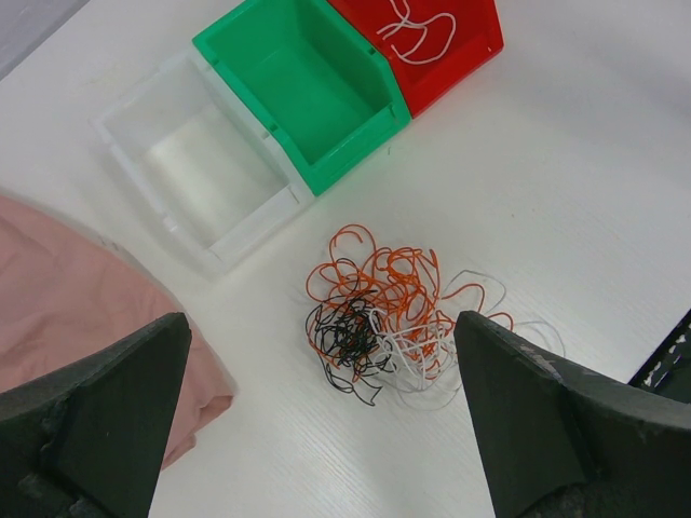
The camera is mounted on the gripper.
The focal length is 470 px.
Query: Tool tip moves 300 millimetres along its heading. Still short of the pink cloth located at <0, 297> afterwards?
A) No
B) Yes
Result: A
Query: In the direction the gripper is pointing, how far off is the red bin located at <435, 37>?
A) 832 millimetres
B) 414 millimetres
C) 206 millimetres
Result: B
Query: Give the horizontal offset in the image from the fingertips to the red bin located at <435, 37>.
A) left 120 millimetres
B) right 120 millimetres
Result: B
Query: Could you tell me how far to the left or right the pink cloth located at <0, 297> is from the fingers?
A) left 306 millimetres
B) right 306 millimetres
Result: A
